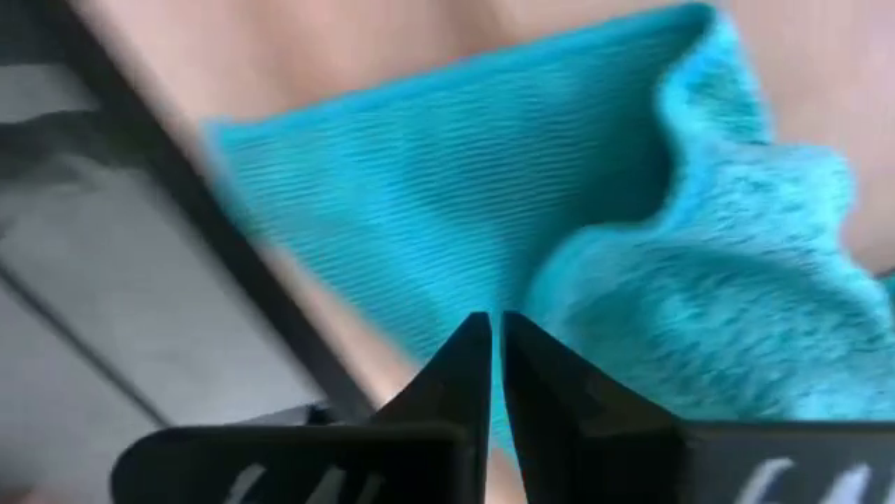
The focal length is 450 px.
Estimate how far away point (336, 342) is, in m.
0.16
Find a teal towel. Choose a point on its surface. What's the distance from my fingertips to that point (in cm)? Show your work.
Where the fingertips would meet: at (499, 329), depth ≈ 10.9 cm
Teal towel: at (557, 181), depth ≈ 12.1 cm
Ahead = object depth − fingertip depth = 12.1 − 10.9 = 1.2 cm
Right of the fingertips ≈ 1.7 cm
Down from the fingertips ≈ -3.7 cm
Distance = √(ahead² + right² + down²) = √(1.2² + 1.7² + (-3.7)²) = 4.2 cm
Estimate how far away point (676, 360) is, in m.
0.12
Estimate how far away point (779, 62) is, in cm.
10.2
